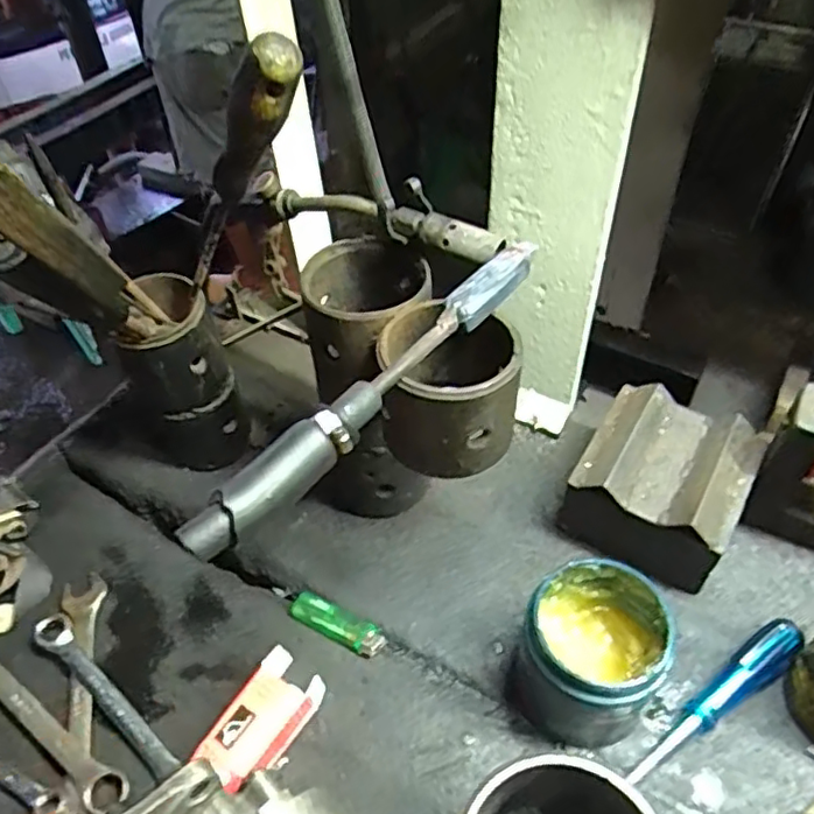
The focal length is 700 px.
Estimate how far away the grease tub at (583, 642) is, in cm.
46.9
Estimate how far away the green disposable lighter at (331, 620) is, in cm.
54.3
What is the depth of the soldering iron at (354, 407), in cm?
38.9
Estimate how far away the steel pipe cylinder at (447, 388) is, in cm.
44.1
